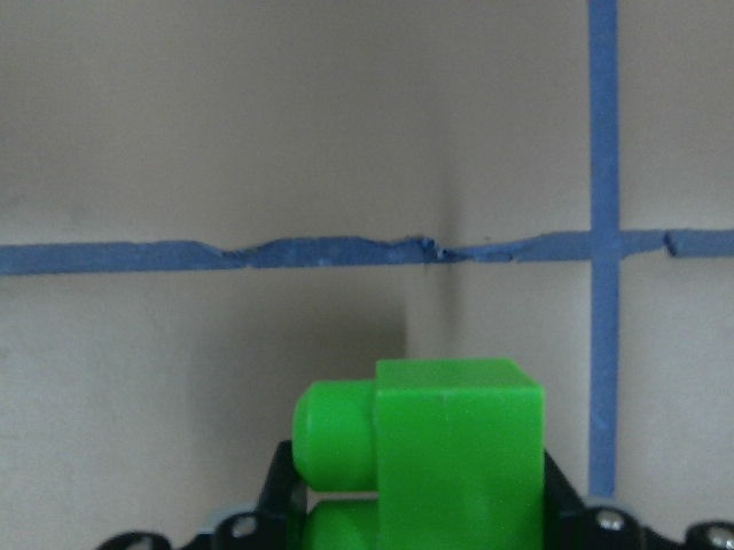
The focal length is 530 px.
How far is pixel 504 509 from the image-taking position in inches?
4.90

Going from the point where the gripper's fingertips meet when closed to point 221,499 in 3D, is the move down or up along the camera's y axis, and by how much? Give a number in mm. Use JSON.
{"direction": "down", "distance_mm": 21}

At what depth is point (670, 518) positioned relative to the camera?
0.193 meters

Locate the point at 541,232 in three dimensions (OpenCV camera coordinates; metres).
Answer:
(0.059, -0.015, 0.184)

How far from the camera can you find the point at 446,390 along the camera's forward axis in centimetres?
12.3

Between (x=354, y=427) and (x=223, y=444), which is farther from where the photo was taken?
(x=223, y=444)

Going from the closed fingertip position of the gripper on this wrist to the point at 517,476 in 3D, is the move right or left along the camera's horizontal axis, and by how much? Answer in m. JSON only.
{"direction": "right", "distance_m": 0.023}

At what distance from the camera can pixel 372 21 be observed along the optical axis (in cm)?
17.7

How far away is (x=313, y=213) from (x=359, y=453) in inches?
3.32

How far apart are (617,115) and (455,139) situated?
5.6cm

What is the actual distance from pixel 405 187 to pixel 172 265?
0.083m

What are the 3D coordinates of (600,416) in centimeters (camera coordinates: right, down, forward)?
(8.2, 5.0, 18.9)

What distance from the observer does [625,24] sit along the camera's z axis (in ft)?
0.586

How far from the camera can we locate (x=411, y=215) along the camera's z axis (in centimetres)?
18.2

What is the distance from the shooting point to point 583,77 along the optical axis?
0.180 meters

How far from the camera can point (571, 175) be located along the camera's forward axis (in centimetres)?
18.2

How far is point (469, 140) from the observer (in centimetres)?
18.1

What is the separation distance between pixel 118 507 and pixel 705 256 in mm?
224

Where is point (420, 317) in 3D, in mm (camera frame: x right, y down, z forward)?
(18, 15, 185)

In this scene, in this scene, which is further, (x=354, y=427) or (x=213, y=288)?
(x=213, y=288)

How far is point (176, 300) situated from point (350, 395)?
0.081 m

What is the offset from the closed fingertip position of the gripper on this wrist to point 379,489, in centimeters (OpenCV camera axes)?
(-0.9, -0.7, -3.5)

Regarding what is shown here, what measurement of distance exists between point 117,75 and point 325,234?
0.086 metres

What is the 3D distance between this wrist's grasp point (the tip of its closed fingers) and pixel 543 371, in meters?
0.061

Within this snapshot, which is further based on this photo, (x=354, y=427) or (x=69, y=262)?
(x=69, y=262)
